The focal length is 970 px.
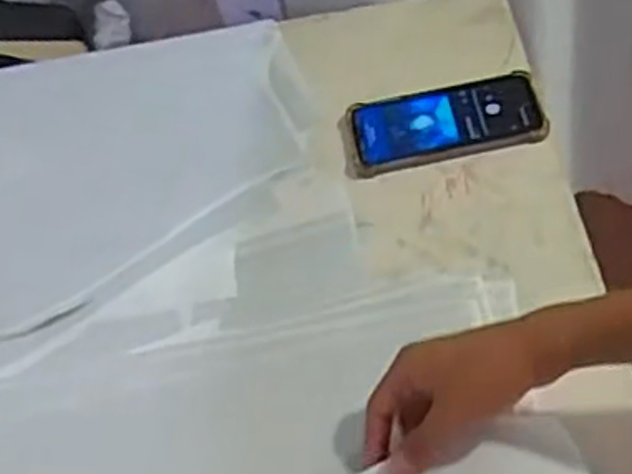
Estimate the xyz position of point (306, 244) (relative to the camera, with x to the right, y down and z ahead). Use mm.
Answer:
(-7, 5, 785)

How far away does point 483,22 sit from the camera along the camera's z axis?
91.8 centimetres

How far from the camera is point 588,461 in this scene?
603mm

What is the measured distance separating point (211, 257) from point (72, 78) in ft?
0.834

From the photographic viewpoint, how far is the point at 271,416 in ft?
2.261

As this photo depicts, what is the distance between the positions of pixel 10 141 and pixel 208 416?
33.1 centimetres

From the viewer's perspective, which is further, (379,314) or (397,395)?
(379,314)

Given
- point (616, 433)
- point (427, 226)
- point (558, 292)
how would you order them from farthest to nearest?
point (427, 226) > point (558, 292) > point (616, 433)

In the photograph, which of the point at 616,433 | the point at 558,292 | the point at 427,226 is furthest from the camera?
the point at 427,226

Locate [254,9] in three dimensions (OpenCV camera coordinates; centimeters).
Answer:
(-13.1, -48.5, 206.5)

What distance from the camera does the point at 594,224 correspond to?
1763mm

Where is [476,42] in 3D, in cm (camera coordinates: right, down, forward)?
(15.2, -18.4, 90.2)

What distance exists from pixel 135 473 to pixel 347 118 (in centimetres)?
33.4

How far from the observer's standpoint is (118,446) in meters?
0.699

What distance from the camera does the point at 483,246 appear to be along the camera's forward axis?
0.744m

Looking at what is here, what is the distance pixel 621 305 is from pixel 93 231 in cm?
44.1

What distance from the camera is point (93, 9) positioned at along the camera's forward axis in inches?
57.92

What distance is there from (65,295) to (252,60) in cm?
27.3

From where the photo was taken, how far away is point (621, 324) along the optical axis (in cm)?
54.8

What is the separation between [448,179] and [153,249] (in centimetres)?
24.4

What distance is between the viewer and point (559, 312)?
0.569 m

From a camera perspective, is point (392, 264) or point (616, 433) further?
point (392, 264)

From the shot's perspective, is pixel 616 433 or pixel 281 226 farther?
pixel 281 226
